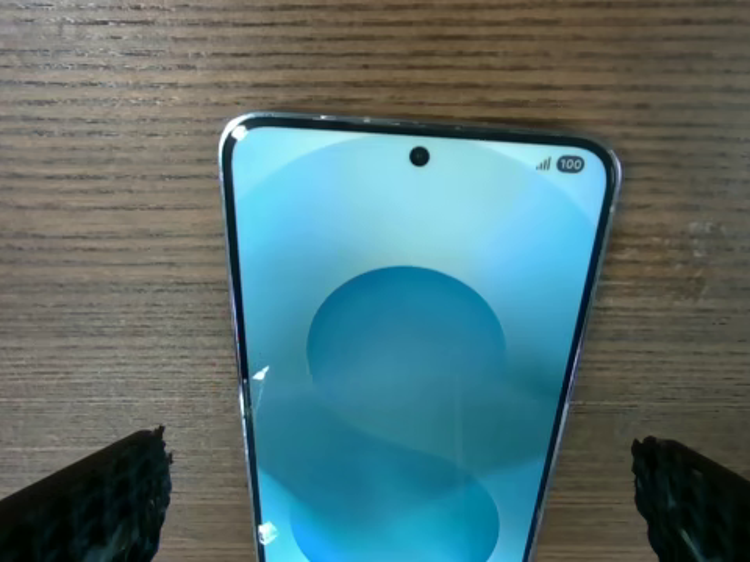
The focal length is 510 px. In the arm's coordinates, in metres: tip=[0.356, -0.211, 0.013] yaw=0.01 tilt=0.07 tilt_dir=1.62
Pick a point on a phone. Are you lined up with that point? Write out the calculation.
Phone: at (413, 344)
Where the gripper would land: (409, 408)
Error right in the picture ≈ 0.001 m
Error up in the picture ≈ 0.016 m
Picture right, in the arm's axes = (cos(yaw), sin(yaw)) = (cos(0.01), sin(0.01)) = (1.000, 0.010)
Picture up, in the arm's axes = (-sin(yaw), cos(yaw)) = (-0.010, 1.000)
Move = error right * picture right + error up * picture up = 0.001 * (1.000, 0.010) + 0.016 * (-0.010, 1.000) = (0.001, 0.016) m
Target = tip + move = (0.356, -0.211) + (0.001, 0.016) = (0.357, -0.195) m
Distance to move = sqrt(0.001^2 + 0.016^2) = 0.016 m
Lined up (within 0.02 m)? 0.016 < 0.02, so yes
